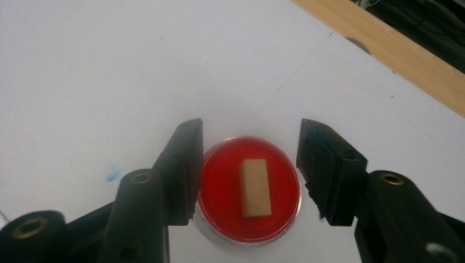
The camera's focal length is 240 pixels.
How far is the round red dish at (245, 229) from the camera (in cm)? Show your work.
Actual size: about 7.4 cm
Edges: (242, 241), (259, 139)
Size in pixels = sqrt((259 - 242)^2 + (241 - 139)^2) = 103 px
Distance from the camera = focal length * actual size / size in pixels = 240 * 7.4 / 103 = 17.2 cm
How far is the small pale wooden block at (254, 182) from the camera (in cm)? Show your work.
Actual size: about 3.6 cm
Edges: (252, 158), (257, 216)
Size in pixels = sqrt((257 - 252)^2 + (216 - 158)^2) = 58 px
Distance from the camera = focal length * actual size / size in pixels = 240 * 3.6 / 58 = 14.9 cm
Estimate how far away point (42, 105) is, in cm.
19.0
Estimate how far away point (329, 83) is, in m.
0.24
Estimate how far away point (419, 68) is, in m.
0.30
